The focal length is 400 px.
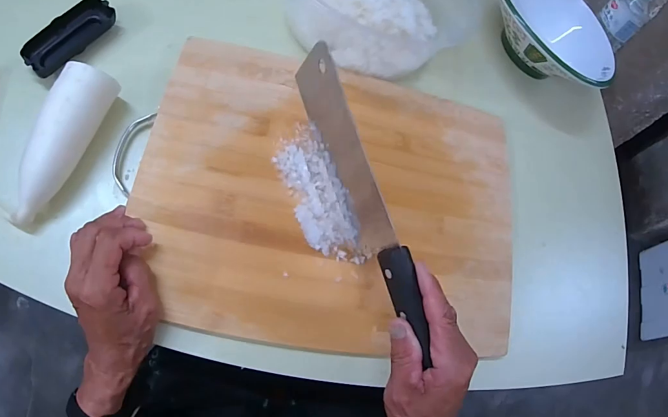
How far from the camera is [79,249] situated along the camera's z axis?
249mm

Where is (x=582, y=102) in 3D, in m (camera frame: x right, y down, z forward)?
(0.413, -0.153, 0.543)

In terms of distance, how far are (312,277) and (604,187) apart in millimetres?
462

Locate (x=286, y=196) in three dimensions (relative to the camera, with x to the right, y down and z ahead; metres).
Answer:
(-0.041, -0.010, 0.341)

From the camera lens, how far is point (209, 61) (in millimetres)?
364

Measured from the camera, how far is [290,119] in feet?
1.202

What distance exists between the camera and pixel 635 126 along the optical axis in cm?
73.4

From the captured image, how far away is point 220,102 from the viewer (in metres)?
0.353

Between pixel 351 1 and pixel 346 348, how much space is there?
0.340 meters

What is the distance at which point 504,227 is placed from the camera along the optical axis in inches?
15.82

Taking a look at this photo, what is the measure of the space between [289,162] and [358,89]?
0.118 m

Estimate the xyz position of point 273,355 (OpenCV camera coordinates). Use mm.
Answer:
(-47, 124, 315)

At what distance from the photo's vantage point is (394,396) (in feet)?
0.803

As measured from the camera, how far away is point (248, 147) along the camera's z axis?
1.132 feet

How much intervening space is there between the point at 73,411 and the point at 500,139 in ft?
1.680

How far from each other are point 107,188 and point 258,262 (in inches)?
5.89

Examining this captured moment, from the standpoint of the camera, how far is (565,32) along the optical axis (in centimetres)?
51.6
